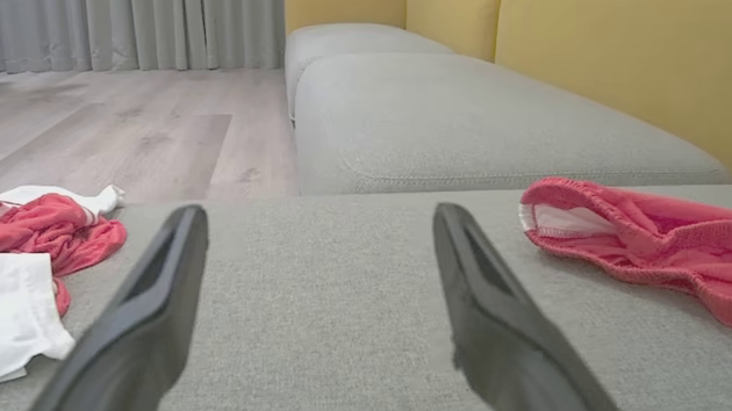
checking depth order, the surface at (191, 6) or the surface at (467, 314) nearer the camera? The surface at (467, 314).
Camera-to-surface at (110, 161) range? 1.84 meters.
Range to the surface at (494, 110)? 0.91 meters.
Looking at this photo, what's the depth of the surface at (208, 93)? 2.93 meters.
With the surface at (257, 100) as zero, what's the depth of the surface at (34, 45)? 0.74 meters.
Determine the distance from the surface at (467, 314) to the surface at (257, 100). 2.80 meters.
